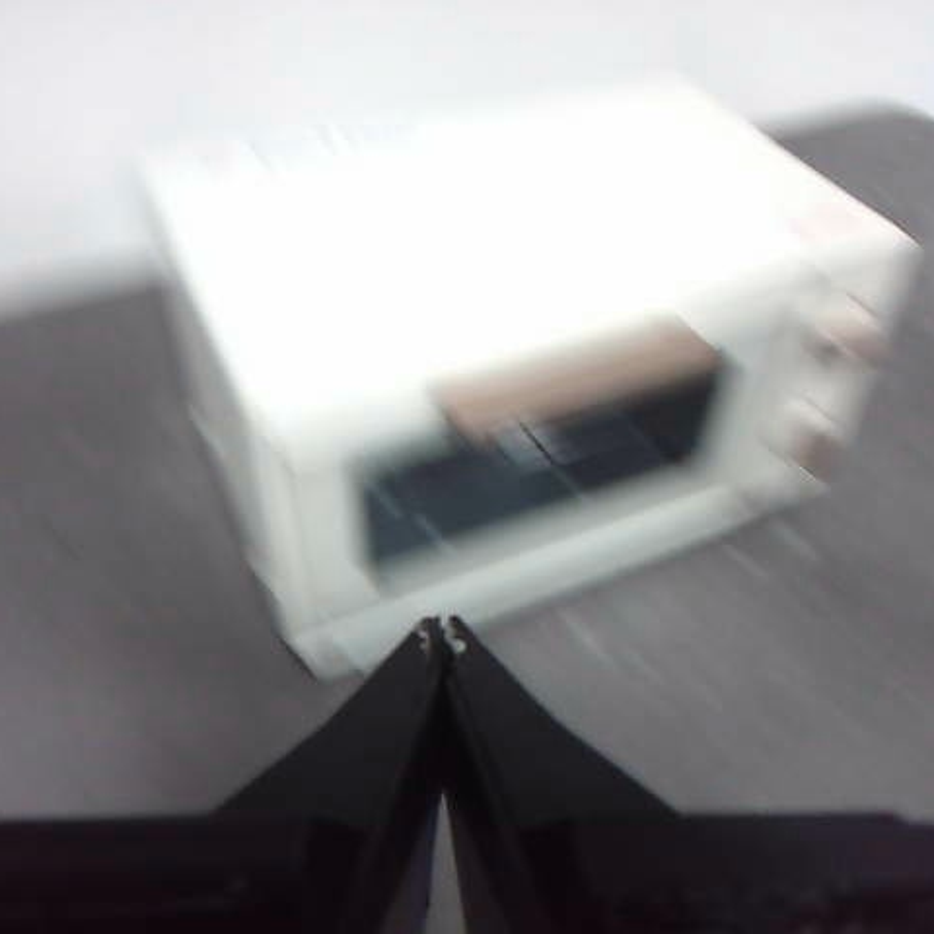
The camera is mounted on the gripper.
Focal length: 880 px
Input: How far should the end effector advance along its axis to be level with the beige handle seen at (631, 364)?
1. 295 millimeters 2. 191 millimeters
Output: 1. 295 millimeters
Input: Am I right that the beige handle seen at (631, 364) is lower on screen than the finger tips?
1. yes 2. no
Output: 2. no
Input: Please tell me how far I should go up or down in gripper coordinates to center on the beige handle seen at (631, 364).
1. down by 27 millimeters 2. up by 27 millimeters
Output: 1. down by 27 millimeters
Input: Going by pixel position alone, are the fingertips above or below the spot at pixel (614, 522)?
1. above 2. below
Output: 2. below
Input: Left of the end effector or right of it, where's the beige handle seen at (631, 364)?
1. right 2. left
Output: 1. right
